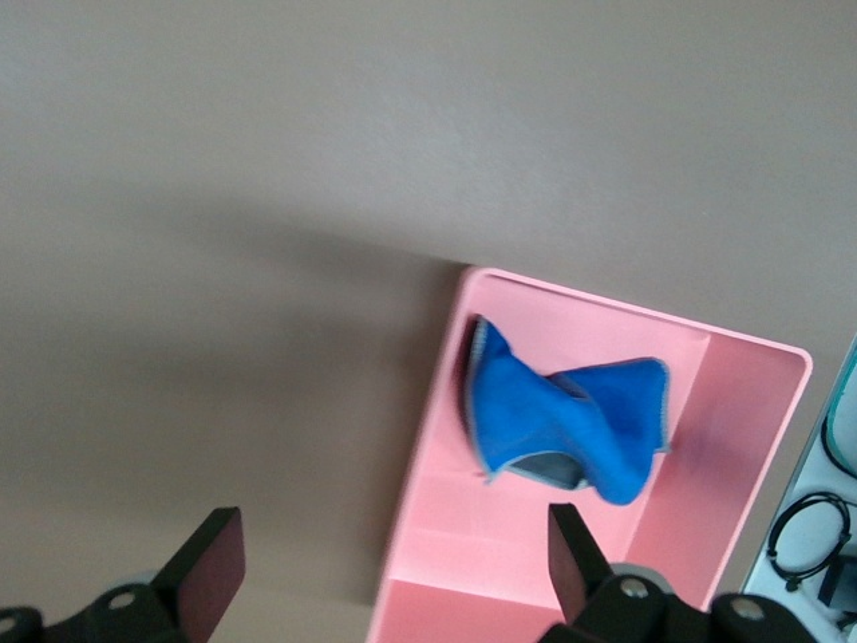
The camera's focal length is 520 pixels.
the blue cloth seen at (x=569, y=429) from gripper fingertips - 22.9 cm
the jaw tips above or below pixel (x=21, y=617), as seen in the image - Above
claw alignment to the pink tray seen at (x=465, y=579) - Right: 4.5 cm, down: 21.5 cm
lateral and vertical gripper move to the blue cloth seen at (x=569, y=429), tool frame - Right: 11.0 cm, down: 3.8 cm
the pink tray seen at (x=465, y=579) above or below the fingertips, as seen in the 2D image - Below
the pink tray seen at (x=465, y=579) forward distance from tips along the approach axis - 29.5 cm
